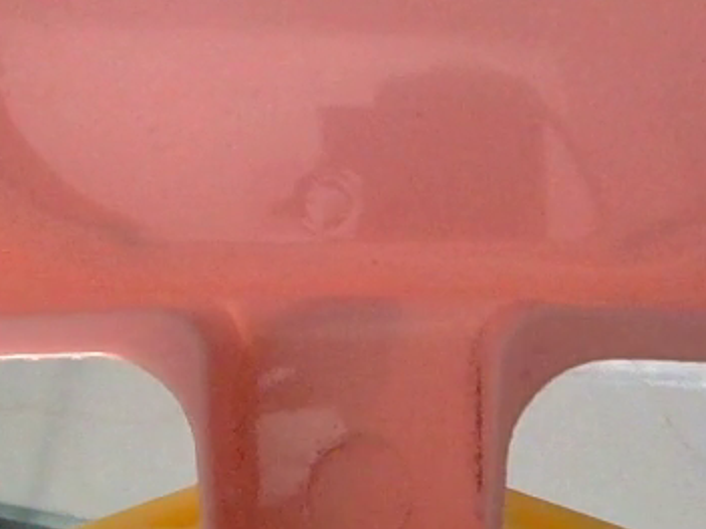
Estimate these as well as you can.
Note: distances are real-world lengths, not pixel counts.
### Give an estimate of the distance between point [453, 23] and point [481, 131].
1.4 cm

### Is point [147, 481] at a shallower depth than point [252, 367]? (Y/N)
N

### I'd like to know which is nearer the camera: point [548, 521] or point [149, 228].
point [548, 521]

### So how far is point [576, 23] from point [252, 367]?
5.7 cm

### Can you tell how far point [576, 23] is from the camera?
9.4 cm

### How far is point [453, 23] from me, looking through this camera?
9.5 cm

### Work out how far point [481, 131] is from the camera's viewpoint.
9.7 cm

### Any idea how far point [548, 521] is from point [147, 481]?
30.2 cm

